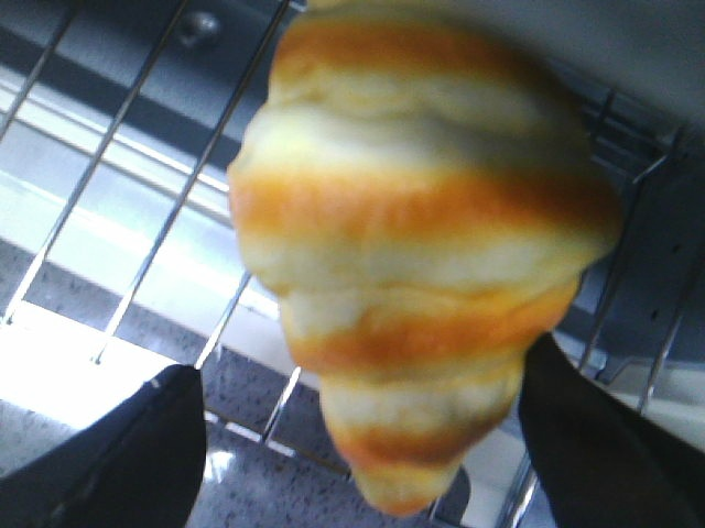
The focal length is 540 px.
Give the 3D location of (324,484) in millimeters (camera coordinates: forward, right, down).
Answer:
(206, -9, 88)

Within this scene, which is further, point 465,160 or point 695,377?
point 695,377

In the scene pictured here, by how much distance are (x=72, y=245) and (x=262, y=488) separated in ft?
0.36

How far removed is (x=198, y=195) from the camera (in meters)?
0.17

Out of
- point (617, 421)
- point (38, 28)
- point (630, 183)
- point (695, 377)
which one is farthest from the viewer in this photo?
point (630, 183)

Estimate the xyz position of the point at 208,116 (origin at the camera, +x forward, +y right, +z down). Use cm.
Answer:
(17.9, -4.6, -4.4)

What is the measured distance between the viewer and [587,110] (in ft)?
0.67

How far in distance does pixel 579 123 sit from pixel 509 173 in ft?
0.09

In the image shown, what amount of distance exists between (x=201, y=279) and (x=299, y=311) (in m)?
0.07

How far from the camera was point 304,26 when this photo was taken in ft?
0.35

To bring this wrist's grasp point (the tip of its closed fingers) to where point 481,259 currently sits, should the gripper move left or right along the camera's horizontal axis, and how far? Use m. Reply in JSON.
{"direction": "right", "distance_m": 0.020}

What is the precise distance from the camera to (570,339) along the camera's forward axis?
186mm

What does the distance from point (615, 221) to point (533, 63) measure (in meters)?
0.03

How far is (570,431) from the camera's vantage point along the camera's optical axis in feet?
0.30

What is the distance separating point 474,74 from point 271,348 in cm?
10.9

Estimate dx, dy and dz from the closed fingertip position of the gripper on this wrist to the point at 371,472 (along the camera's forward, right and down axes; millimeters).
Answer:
(2, 2, 16)

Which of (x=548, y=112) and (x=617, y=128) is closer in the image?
(x=548, y=112)

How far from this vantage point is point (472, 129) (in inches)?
3.70

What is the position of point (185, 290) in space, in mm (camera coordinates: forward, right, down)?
(170, -51, 12)

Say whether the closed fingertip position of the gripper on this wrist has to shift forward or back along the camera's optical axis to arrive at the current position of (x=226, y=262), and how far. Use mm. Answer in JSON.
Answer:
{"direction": "forward", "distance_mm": 55}

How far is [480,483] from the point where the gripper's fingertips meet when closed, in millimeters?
87

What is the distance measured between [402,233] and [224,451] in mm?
145

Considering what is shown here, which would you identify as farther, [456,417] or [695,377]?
[695,377]

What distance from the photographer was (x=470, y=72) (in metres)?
0.10

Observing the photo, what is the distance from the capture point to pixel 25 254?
0.20 m

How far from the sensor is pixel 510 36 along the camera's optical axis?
10.1 cm

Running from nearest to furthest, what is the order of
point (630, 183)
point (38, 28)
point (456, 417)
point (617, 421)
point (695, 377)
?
point (617, 421) → point (456, 417) → point (695, 377) → point (38, 28) → point (630, 183)
